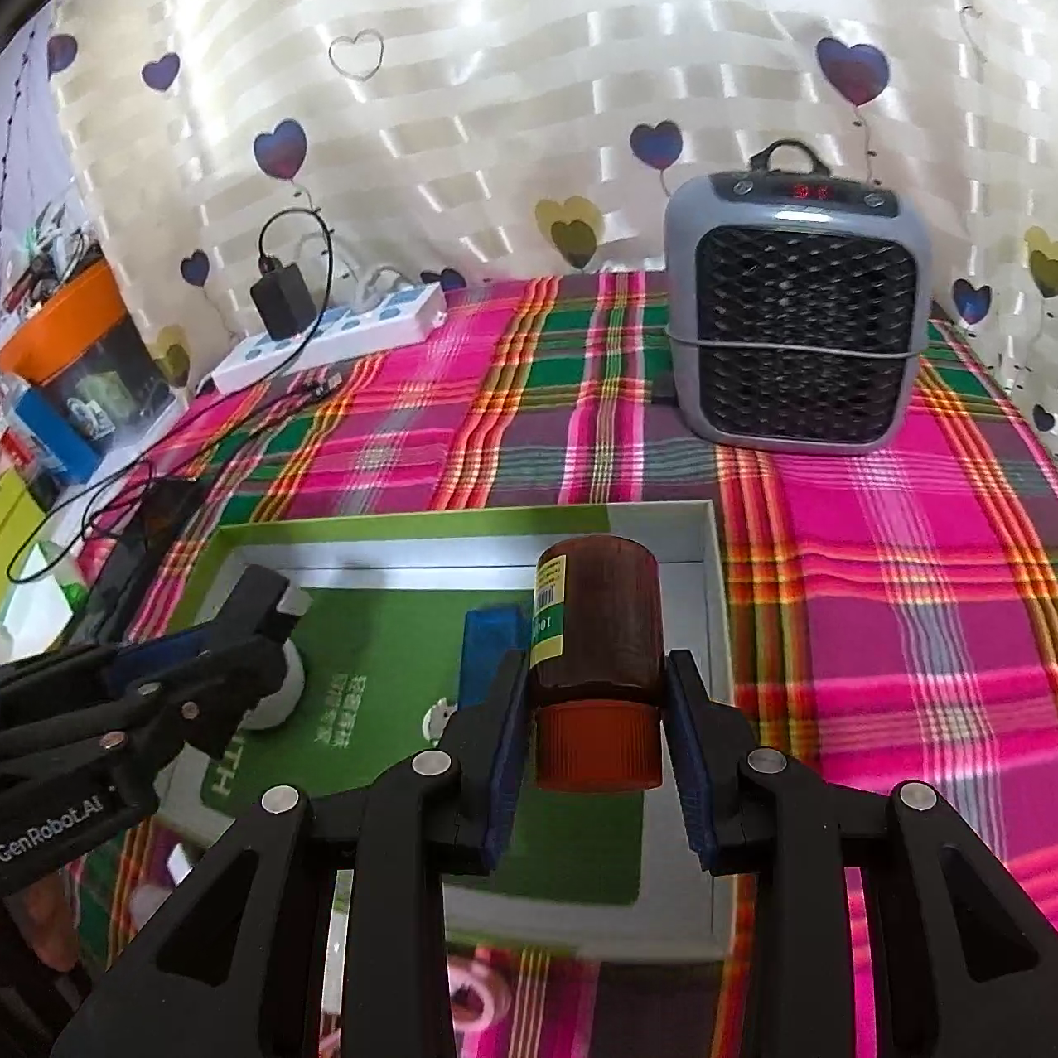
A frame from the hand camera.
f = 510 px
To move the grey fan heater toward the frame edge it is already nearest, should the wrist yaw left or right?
left
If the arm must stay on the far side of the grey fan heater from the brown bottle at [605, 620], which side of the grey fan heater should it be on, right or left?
right
